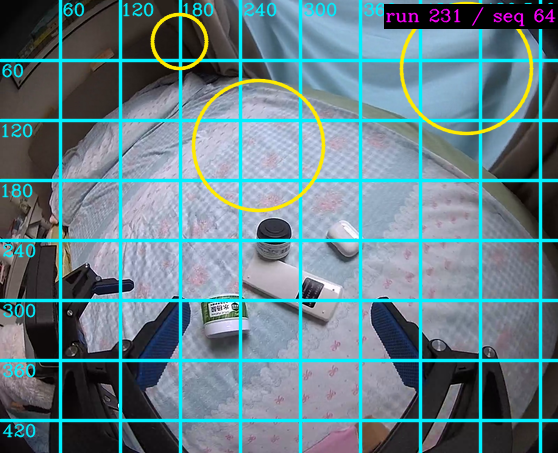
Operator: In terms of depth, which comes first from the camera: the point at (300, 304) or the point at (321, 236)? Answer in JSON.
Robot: {"value": "point at (300, 304)"}
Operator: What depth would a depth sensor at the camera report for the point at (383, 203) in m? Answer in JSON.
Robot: {"value_m": 0.349}
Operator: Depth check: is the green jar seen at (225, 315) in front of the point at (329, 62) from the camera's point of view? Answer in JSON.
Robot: {"value": true}
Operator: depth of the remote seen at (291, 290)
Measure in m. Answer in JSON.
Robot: {"value_m": 0.311}
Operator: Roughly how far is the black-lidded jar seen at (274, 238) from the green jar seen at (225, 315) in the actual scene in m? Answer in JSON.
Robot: {"value_m": 0.131}
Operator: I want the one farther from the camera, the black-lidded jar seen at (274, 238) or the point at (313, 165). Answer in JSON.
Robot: {"value": "point at (313, 165)"}
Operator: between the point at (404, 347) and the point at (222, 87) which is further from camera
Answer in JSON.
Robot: {"value": "point at (222, 87)"}
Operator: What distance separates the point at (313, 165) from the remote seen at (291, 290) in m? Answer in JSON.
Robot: {"value_m": 0.257}
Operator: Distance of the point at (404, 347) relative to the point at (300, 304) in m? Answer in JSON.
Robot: {"value_m": 0.233}
